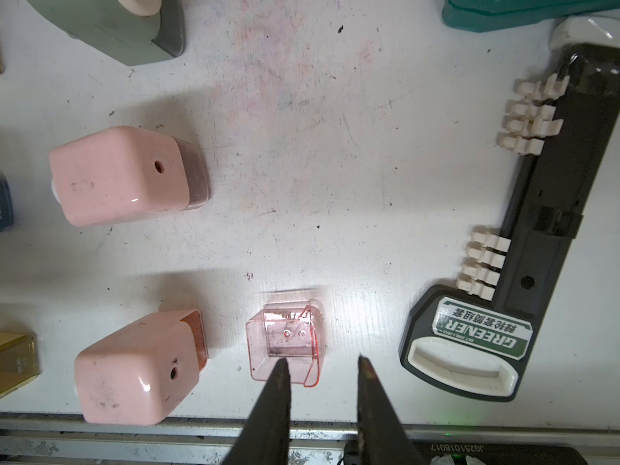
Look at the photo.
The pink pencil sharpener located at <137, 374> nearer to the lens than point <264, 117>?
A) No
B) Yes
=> B) Yes
